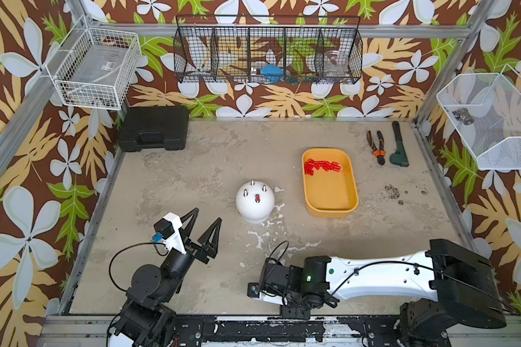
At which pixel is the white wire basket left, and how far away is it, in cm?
(97, 68), 87.0 cm
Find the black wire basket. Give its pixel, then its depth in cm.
(238, 49), 99.6 cm
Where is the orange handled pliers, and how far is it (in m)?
(380, 154), 1.109 m
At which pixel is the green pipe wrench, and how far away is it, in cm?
(399, 157), 109.9 cm
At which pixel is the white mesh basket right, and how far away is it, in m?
(505, 128), 0.827 m
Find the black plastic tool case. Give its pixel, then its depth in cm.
(166, 127), 120.4 cm
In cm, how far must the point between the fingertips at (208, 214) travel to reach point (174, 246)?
11.1
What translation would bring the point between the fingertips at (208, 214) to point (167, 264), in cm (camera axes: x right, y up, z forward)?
-7.8, -9.2, -7.4
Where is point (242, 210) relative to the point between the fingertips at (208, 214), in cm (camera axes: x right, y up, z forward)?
7.0, -2.4, 17.2
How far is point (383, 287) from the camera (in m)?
0.483
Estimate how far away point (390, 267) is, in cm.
49.0
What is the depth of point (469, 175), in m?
0.975
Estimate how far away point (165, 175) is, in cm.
106.6
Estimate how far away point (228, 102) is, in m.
1.207
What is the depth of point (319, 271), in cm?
56.2
